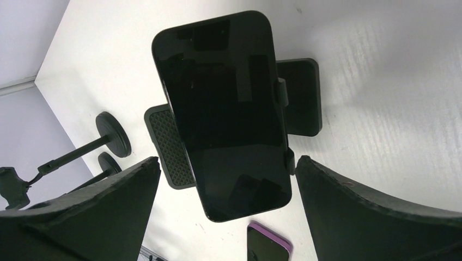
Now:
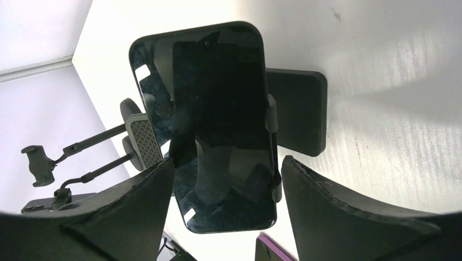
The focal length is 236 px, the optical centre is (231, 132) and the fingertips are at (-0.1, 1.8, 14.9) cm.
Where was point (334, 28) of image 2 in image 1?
[299, 20]
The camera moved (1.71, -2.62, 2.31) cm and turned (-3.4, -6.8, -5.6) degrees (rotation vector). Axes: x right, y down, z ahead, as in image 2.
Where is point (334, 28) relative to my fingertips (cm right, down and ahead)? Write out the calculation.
Match in image 1: (299, 20)
Lens distortion: small
Without the rotation = (299, 20) rotated by (3.4, 6.8, 5.6) degrees = (346, 6)
Parallax in y = 6 − 28 = -22 px
Pixels from centre = 6 − 132 = -126 px
Depth = (focal length × move down − pixels from centre × move ahead) / parallax = (236 × (-2.62) − (-126) × 2.31) / (-22) = (-618.32 − (-291.06)) / (-22) = -327.26 / (-22) = 14.9 cm
Right of the camera ≈ 6.6 cm
Down from the camera ≈ -6.7 cm
Offset = (right, down, depth) − fingertips = (6.6, -6.7, 14.9) − (-0.1, 1.8, 14.9) = (6.7, -8.5, 0.0) cm
If I closed now, would that point be between the fingertips? no
